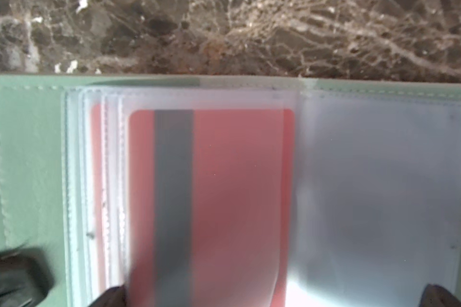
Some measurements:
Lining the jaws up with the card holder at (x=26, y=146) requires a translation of 6.5 cm left and 4.3 cm up.
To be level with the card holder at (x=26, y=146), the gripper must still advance 1.3 cm.
